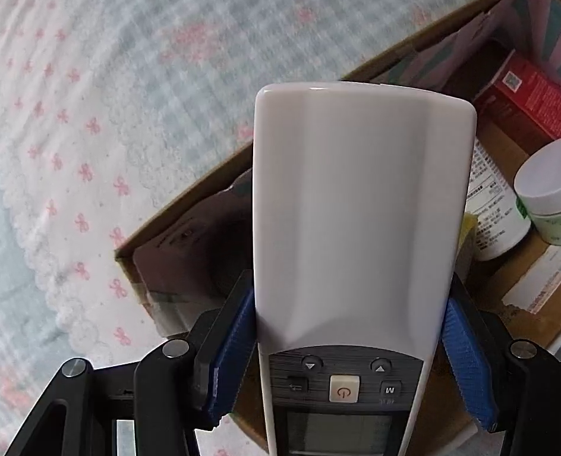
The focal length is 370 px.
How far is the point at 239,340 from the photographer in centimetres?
9.6

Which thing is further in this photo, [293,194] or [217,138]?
[217,138]

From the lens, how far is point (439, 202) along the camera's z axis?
8.7cm

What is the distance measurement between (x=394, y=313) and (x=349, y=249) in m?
0.02

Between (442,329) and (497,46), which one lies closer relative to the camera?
(442,329)

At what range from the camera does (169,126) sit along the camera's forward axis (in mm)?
267

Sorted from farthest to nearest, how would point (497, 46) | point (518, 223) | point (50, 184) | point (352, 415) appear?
point (50, 184) → point (497, 46) → point (518, 223) → point (352, 415)

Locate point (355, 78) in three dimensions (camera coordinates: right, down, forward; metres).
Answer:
(0.034, -0.071, 0.161)

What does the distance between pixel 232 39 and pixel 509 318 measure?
0.930 ft

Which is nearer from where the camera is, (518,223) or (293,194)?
(293,194)

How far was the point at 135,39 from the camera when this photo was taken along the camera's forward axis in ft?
0.91

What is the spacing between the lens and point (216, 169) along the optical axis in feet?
0.53

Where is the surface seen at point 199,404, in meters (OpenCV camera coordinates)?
(-0.020, 0.040, 0.074)

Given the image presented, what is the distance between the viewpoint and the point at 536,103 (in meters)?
0.20

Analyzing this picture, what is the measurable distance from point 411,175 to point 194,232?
5.69 inches

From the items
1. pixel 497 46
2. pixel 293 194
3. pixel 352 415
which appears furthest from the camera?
pixel 497 46

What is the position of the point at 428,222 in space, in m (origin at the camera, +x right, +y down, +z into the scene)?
(0.038, -0.001, 0.089)

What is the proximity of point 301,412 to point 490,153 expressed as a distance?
0.23 metres

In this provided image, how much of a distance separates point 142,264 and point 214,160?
0.12 metres

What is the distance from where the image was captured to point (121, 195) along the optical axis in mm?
269

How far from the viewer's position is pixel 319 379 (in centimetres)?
11.1

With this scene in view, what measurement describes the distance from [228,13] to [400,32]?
0.15 meters

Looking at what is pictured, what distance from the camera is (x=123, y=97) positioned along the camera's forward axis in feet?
0.90
